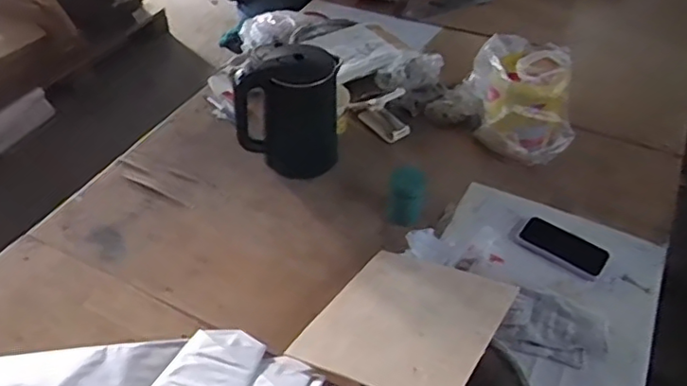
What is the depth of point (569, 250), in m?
1.046
